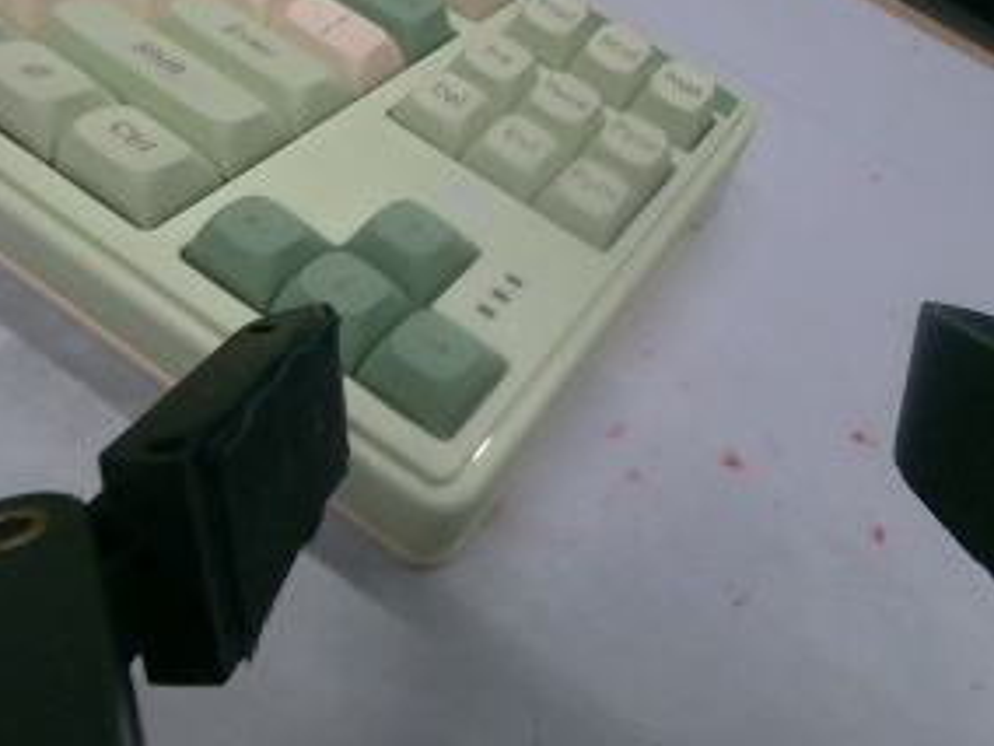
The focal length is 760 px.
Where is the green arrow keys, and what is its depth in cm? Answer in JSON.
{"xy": [348, 281], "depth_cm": 13.0}
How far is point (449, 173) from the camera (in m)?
0.162
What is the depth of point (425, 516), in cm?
12.1
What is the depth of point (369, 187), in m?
0.153
